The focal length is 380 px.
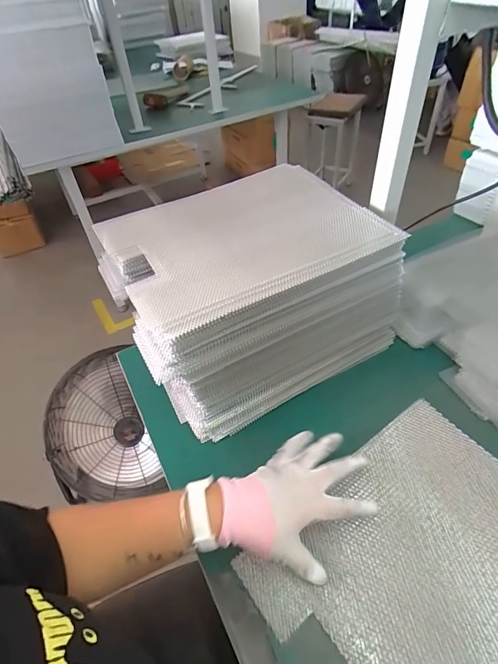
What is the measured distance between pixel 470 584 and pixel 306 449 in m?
0.209

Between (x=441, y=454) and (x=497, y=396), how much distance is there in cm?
10.3

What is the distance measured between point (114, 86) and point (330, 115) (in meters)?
1.083

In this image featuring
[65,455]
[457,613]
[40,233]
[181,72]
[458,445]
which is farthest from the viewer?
[40,233]

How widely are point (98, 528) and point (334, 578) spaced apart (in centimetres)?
25.0

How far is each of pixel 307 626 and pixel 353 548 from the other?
0.089 metres

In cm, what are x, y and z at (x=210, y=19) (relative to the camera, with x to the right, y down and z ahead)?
(-12.4, -100.3, 122.4)

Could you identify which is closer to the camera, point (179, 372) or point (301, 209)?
point (179, 372)

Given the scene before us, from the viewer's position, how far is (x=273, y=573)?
41.3 cm

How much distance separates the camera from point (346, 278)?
47.7cm

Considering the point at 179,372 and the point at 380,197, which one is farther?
the point at 380,197

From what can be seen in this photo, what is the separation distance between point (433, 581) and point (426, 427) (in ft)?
0.582

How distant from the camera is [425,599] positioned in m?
0.387

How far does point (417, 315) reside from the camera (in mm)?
584

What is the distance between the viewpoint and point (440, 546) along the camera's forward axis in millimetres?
418

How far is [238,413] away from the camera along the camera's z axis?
0.521 metres

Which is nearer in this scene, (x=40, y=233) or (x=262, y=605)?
(x=262, y=605)

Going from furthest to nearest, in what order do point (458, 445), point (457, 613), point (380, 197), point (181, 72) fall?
point (181, 72) → point (380, 197) → point (458, 445) → point (457, 613)

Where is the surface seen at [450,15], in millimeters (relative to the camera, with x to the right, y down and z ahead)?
(210, -330, 398)

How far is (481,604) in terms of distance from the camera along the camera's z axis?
38.1 cm

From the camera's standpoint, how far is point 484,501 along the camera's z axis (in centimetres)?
44.5

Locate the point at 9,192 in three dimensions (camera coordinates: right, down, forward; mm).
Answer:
(-935, -543, 1486)

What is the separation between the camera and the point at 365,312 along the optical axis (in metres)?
0.542
